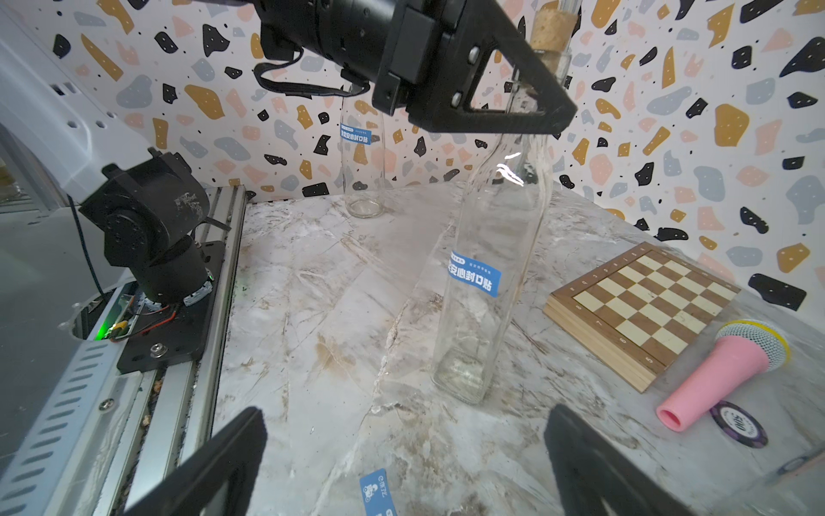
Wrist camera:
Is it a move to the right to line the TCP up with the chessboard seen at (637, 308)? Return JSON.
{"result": true}
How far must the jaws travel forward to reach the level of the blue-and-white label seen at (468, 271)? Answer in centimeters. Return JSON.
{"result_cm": 12.6}
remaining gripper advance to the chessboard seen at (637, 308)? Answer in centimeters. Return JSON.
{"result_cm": 21.9}
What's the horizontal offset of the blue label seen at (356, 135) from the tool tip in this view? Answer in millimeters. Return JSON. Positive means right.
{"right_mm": -81}
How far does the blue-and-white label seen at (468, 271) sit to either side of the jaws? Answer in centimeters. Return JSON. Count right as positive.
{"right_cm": 4.5}
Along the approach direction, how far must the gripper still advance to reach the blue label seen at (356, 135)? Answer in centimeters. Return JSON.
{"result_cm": 41.7}
